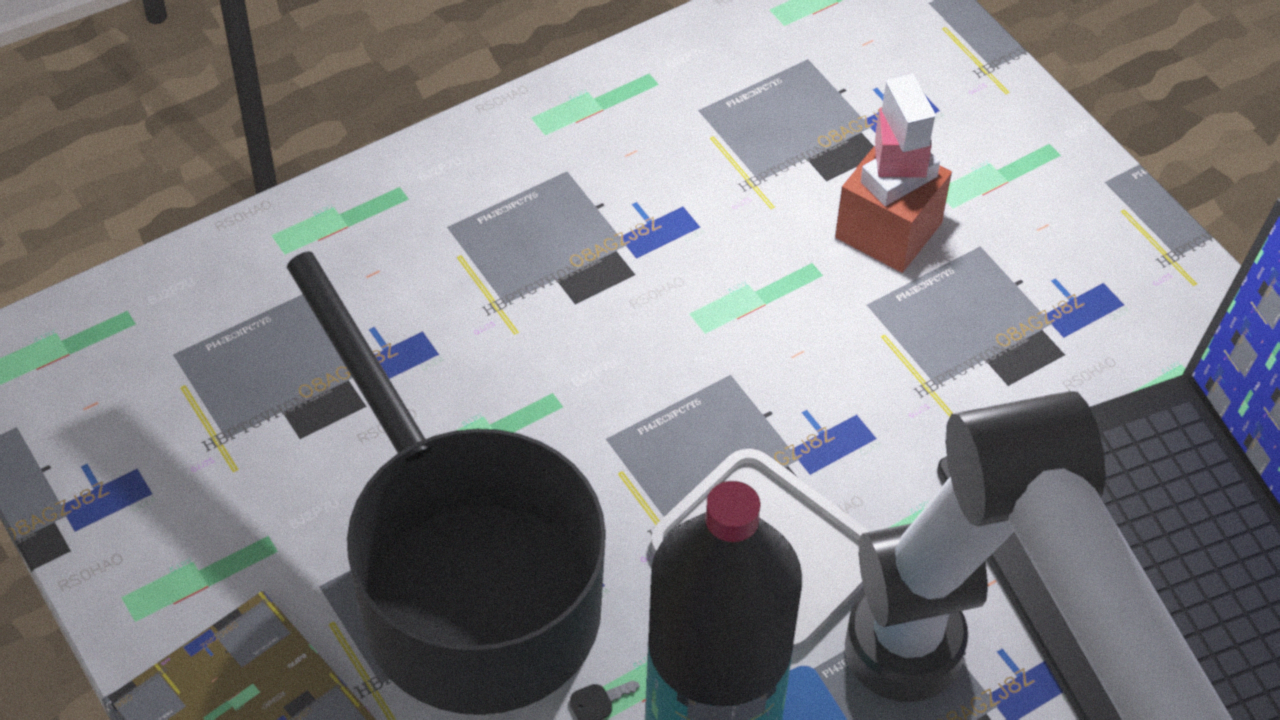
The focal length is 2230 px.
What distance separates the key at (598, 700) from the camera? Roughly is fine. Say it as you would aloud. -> One hundred forty-nine centimetres
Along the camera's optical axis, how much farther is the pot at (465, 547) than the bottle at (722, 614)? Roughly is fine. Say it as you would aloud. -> Thirty-one centimetres
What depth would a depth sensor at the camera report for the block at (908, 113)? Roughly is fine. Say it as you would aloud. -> One hundred sixty-one centimetres
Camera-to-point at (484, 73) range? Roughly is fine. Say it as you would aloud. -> Two hundred ninety-four centimetres
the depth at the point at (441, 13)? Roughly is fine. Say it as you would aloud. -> Three hundred centimetres
